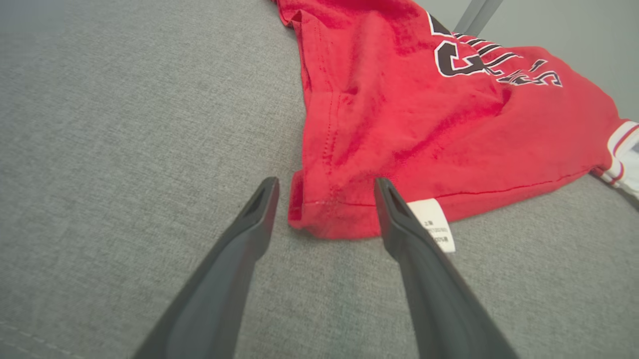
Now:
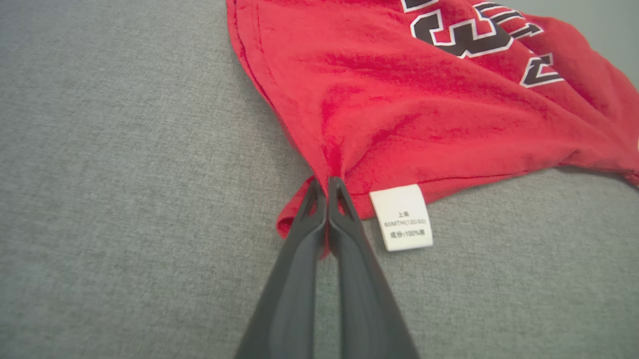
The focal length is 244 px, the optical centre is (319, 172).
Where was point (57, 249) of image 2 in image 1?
[194, 229]
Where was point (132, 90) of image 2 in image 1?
[254, 101]
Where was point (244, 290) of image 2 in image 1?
[345, 295]
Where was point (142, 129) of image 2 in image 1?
[264, 138]
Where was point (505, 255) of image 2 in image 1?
[562, 307]
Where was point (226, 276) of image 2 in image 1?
[331, 279]
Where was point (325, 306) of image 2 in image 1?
[411, 322]
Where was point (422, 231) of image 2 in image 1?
moved
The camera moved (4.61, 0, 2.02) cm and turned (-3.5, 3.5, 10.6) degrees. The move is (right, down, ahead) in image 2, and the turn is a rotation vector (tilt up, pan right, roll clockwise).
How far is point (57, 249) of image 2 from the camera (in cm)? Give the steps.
Same point in image 1: (194, 229)
Lens distortion: too large to triangulate
Depth ≈ 9.3 cm
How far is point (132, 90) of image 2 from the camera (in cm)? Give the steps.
Same point in image 1: (254, 101)
Lens distortion: small
Without the rotation = (254, 101) rotated by (3.5, -3.5, -10.6) degrees = (223, 98)
Shift in x = 223 - 132 = 91 px
Pixels from centre = 223 - 319 = -96 px
Depth = (focal length × move right - pixels from centre × move ahead) / shift = (244 × 4.61 - (-96) × 2.02) / 91 = (1124.84 - (-193.92)) / 91 = 1318.76 / 91 = 14.5 cm
